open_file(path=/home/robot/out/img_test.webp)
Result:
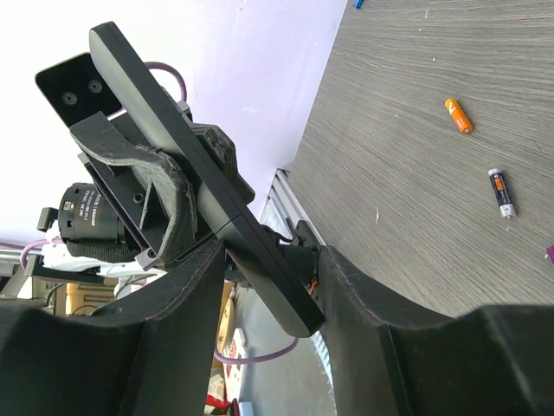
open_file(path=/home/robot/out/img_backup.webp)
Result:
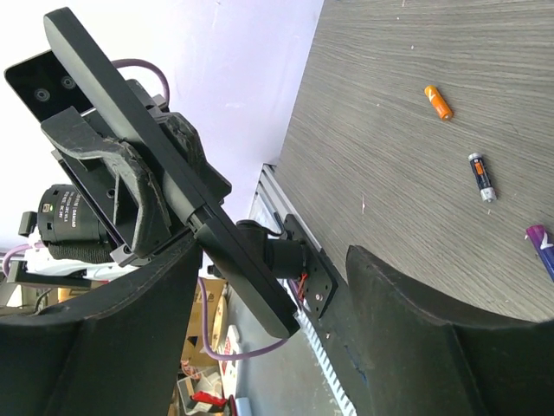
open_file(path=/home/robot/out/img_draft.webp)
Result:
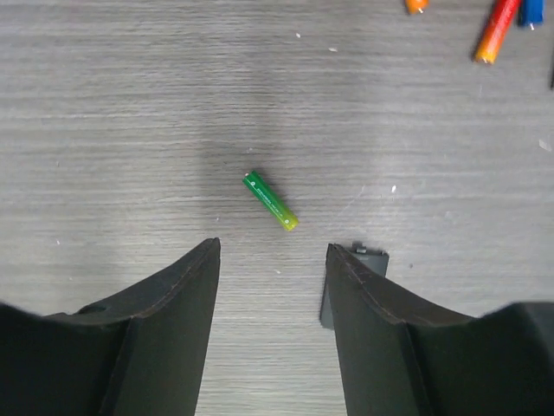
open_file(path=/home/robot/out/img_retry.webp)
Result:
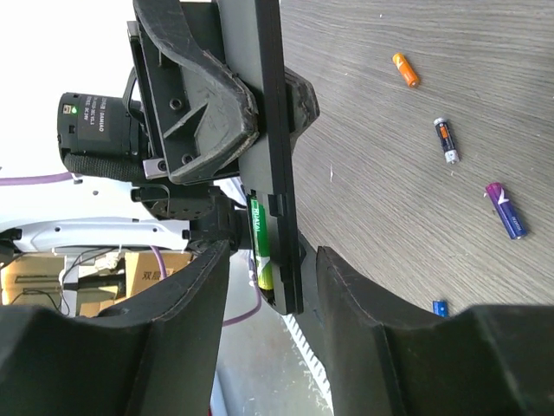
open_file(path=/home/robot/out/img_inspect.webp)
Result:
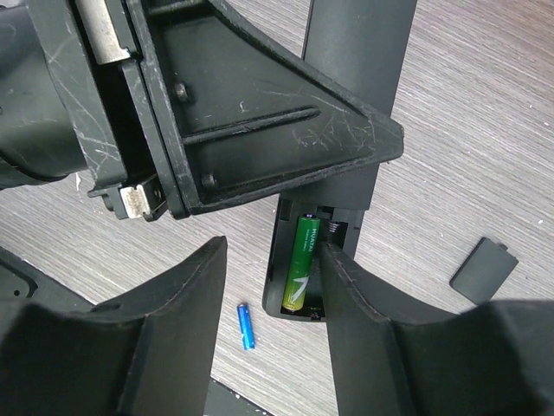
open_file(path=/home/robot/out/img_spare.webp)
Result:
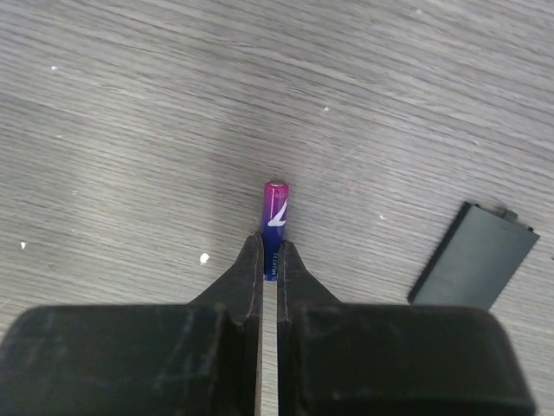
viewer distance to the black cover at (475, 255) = 15.3 cm
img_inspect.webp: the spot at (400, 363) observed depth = 5.6 cm
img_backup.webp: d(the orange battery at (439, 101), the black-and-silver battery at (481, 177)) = 9.1 cm
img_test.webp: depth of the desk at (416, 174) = 37.1 cm
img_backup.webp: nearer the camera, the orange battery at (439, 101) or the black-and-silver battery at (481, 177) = the black-and-silver battery
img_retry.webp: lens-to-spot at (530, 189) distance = 23.4 cm
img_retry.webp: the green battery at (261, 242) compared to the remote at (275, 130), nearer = the remote
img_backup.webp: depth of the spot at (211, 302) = 97.6 cm
